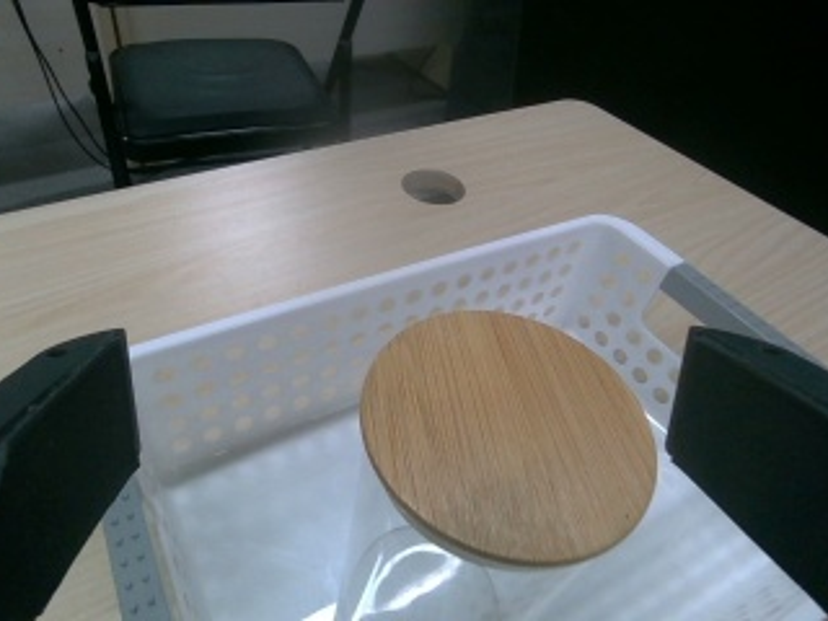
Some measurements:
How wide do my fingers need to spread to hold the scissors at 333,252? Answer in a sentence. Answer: I can't tell, because I don't see any scissors.
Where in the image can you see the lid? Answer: 508,433
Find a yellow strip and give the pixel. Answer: I'd need a view that shows the yellow strip, and this one doesn't.
